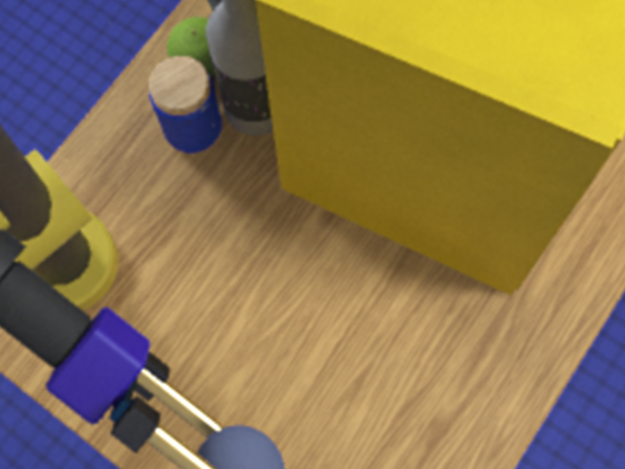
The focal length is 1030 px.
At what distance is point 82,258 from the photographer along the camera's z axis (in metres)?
1.07

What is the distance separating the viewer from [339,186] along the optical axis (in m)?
1.05

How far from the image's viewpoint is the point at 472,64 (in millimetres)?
732

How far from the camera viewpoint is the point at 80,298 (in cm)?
109.0

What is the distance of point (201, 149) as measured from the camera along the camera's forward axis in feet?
3.82

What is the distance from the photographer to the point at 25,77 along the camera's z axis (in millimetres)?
2209

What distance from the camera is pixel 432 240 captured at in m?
1.07

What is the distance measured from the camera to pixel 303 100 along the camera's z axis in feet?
2.92

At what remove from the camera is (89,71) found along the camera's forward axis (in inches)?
87.04
